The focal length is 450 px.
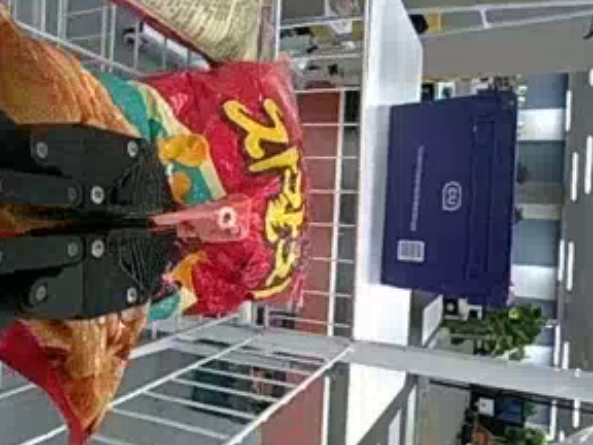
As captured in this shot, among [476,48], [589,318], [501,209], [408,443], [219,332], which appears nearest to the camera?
[219,332]

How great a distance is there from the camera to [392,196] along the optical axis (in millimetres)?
1184

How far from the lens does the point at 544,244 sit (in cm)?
812.9

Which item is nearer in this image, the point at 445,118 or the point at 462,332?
the point at 445,118

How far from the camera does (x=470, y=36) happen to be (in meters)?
2.02

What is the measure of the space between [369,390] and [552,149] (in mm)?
8403

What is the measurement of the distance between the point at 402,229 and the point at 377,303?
0.689ft

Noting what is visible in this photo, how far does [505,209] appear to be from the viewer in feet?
3.38

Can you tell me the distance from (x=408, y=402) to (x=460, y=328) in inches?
103.99

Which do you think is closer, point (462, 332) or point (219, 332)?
point (219, 332)

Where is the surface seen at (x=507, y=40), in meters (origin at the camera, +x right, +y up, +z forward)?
(0.979, 0.847, 1.995)

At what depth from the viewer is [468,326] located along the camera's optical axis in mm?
7268

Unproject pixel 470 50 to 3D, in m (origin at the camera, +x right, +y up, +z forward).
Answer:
(0.860, 0.851, 2.142)

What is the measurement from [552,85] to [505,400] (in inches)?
231.16

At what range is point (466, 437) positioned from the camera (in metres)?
7.72

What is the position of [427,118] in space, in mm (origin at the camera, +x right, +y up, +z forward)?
(342, 272, 1145)

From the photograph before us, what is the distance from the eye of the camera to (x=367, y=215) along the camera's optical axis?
1.09 meters

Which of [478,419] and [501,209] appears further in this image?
[478,419]

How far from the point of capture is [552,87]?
25.634 ft

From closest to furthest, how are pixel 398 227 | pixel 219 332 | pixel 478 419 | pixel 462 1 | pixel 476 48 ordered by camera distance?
pixel 219 332, pixel 398 227, pixel 462 1, pixel 476 48, pixel 478 419

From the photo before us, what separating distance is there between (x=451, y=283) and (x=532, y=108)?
830.9 cm

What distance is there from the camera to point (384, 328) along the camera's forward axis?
1251 millimetres

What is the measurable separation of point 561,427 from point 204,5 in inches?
367.17
